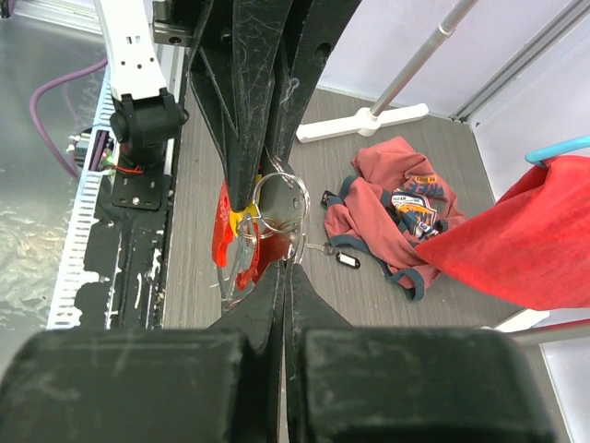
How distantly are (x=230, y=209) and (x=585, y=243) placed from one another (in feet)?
1.434

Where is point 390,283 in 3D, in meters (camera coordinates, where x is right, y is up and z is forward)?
(0.179, -0.103, 0.644)

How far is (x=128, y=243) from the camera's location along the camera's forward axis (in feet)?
1.718

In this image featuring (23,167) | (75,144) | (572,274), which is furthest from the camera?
(75,144)

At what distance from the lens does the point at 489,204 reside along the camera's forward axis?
0.827 m

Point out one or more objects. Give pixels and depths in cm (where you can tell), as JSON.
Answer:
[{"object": "red tag", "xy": [221, 231]}, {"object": "small black tag", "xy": [348, 260], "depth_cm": 62.8}]

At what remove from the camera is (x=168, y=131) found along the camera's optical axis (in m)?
0.488

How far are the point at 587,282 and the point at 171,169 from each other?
0.625 m

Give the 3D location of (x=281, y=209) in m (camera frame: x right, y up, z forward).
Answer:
(-0.004, 0.007, 0.165)

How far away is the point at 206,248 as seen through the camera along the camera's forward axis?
560mm

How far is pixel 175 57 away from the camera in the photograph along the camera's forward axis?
692 mm

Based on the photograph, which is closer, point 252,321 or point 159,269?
point 252,321

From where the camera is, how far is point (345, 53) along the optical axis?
2.591 feet

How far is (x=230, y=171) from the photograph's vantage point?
182 millimetres

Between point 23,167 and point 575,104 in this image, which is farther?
point 575,104

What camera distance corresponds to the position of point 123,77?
43.0 centimetres

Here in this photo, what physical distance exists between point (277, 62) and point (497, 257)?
17.73 inches

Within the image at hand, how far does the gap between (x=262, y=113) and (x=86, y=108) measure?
56.3 cm
